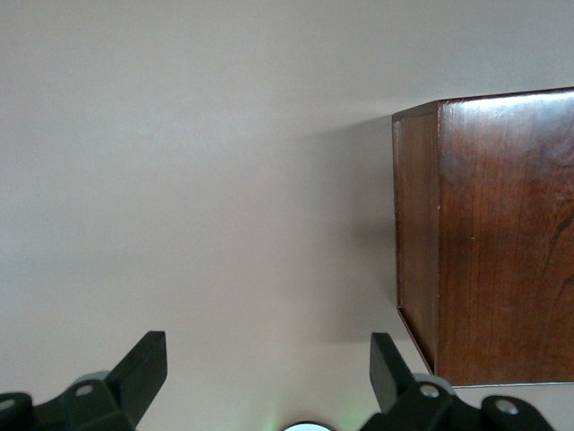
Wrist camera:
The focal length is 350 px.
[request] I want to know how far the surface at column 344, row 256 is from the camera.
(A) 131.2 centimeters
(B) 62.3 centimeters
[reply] (B) 62.3 centimeters
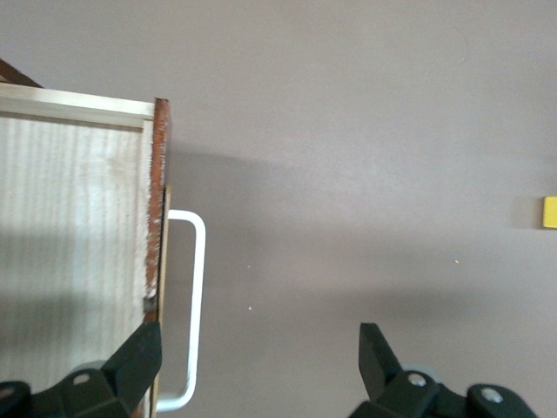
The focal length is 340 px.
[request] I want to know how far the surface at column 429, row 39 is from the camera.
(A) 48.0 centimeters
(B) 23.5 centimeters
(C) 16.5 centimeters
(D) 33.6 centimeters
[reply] (A) 48.0 centimeters
